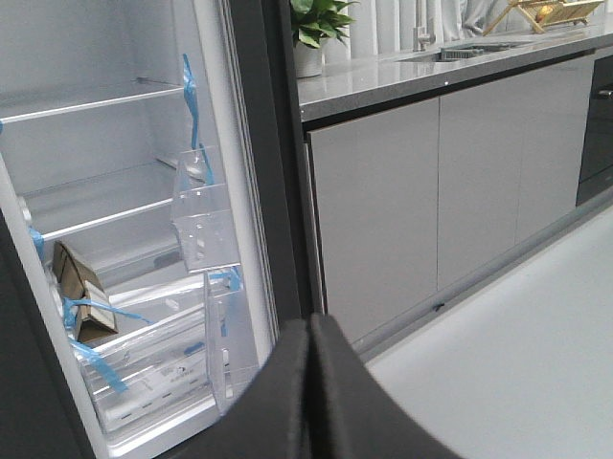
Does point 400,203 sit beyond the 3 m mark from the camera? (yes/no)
no
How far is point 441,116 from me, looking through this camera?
1.53 m
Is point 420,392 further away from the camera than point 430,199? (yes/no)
no
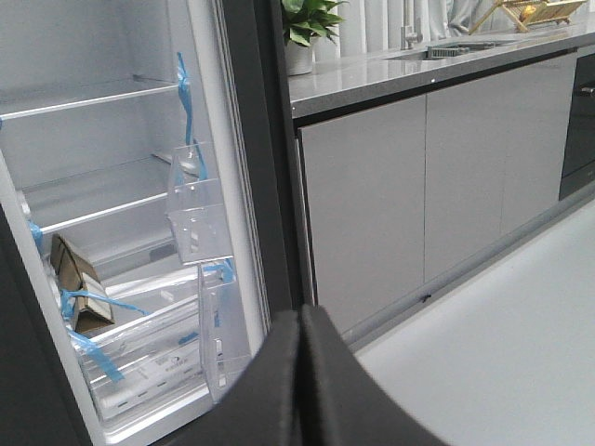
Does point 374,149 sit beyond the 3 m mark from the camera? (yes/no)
no
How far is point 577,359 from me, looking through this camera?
1.19 m
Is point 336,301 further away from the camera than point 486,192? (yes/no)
no
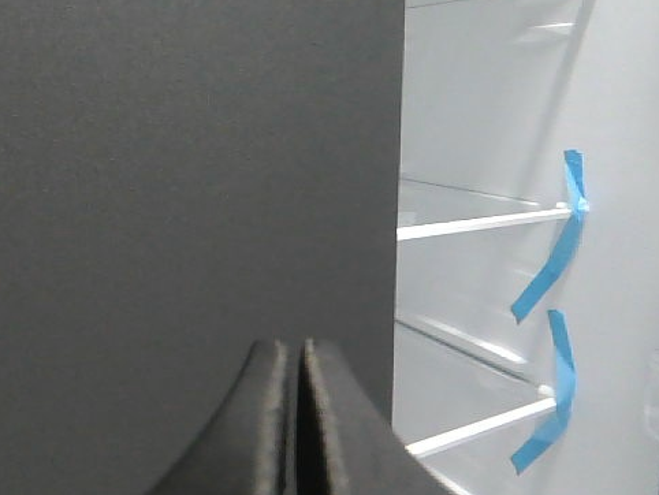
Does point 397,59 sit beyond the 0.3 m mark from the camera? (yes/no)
yes
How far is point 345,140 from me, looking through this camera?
0.38 m
